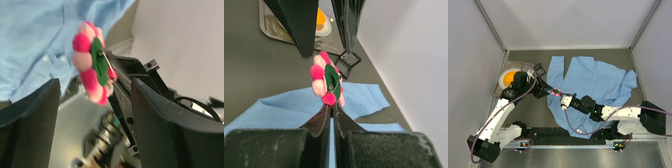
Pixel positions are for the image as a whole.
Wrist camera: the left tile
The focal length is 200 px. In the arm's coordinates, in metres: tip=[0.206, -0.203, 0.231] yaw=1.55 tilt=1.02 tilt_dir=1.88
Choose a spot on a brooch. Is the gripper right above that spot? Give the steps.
Brooch: at (93, 64)
Where the gripper would land: (91, 81)
Error right in the picture ≈ 0.012 m
Error up in the picture ≈ 0.006 m
Picture right, in the arm's axes = (cos(yaw), sin(yaw)) = (cos(1.55), sin(1.55)) = (0.021, 1.000)
Picture up, in the arm's axes = (-sin(yaw), cos(yaw)) = (-1.000, 0.021)
Move = error right × picture right + error up × picture up = 0.012 × (0.021, 1.000) + 0.006 × (-1.000, 0.021) = (-0.006, 0.012) m
Target = tip + move = (0.206, -0.203) + (-0.006, 0.012) = (0.200, -0.191) m
Length of the move = √((-0.006)² + 0.012²) = 0.013 m
Lined up (within 0.02 m)? 0.013 < 0.02, so yes
